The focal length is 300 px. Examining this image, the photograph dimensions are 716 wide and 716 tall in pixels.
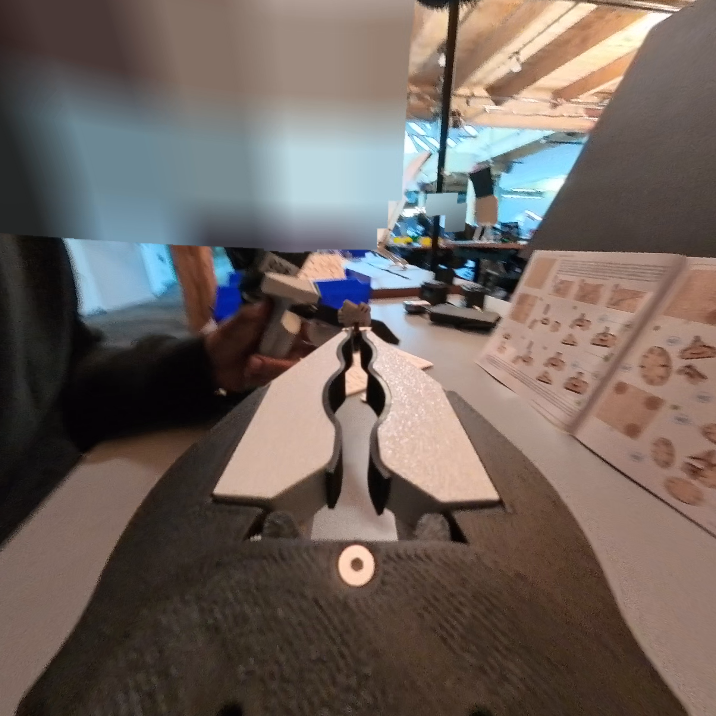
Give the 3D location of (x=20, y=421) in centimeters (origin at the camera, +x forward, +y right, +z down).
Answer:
(22.9, -25.7, 4.9)

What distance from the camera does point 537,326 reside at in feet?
1.18

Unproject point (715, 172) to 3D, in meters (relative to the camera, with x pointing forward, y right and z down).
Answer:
(0.252, 0.300, -0.156)

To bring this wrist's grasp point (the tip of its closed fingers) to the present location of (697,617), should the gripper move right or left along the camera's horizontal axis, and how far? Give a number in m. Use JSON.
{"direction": "right", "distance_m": 0.168}

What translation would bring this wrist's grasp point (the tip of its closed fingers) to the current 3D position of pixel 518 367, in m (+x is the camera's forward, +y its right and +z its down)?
(0.217, 0.197, 0.027)

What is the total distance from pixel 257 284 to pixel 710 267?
0.34 m

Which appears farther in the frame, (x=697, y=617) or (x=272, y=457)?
(x=697, y=617)

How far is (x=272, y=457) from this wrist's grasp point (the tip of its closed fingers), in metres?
0.09

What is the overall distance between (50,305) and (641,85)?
2.128 feet

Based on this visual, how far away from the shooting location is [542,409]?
1.042 ft

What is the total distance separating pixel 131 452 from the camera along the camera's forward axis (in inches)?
10.88

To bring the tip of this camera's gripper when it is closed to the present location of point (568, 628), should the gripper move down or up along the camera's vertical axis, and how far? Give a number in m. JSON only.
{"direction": "down", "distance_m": 0.053}

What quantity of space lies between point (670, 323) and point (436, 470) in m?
0.28

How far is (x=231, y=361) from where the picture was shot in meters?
0.29

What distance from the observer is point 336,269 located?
73.3cm

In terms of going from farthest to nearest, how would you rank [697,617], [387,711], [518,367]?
[518,367]
[697,617]
[387,711]

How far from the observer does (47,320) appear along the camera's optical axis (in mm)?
247

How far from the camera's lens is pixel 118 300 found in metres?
4.12

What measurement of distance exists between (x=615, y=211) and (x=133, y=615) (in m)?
0.46

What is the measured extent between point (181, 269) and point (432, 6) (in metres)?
1.85

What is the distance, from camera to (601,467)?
245 mm

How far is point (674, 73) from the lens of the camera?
31.3 cm

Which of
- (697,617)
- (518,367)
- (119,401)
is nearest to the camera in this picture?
(697,617)

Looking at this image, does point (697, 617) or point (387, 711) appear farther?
point (697, 617)

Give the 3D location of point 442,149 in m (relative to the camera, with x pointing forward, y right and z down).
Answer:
(1.533, 0.433, -1.063)

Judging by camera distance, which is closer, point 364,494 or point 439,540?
point 439,540

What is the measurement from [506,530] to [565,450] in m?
0.26
